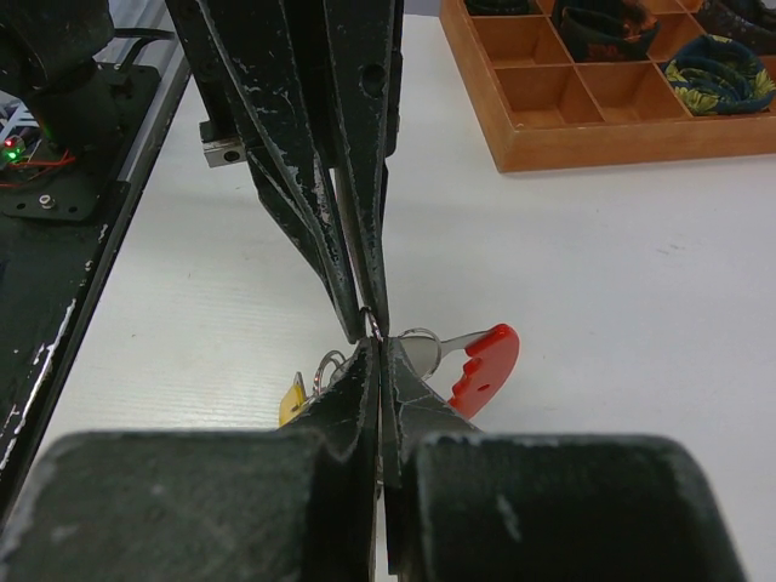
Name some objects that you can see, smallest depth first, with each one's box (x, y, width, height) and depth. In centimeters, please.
1. rolled patterned fabric: [553, 0, 107, 62], 44.2 cm
2. rolled patterned fabric: [663, 35, 113, 81], 45.7 cm
3. wooden compartment tray: [441, 0, 335, 172], 47.7 cm

